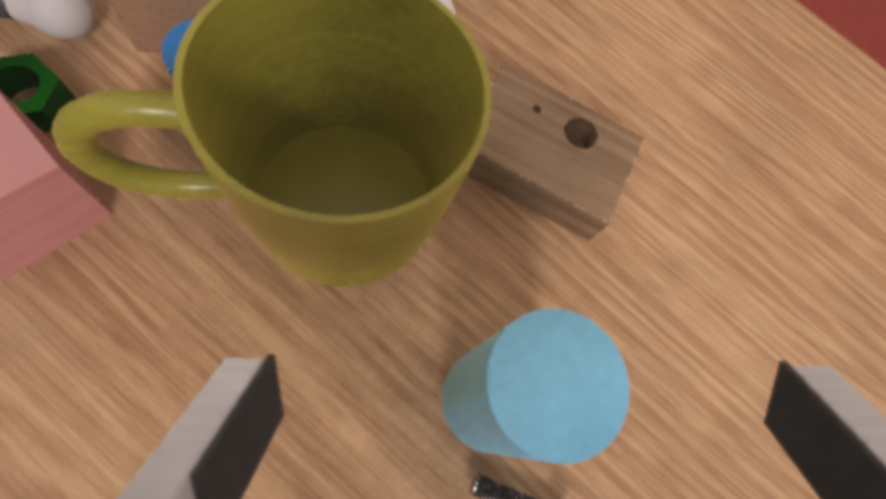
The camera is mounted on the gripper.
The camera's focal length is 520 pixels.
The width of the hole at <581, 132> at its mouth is 16 mm.
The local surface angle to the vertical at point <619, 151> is 90°.
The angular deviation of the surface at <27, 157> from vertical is 90°.
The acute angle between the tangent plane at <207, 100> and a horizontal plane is 87°.
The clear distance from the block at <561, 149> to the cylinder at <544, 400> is 62 mm.
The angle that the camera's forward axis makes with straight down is 21°.
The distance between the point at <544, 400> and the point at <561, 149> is 121 mm.
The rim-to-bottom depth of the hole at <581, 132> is 14 mm.
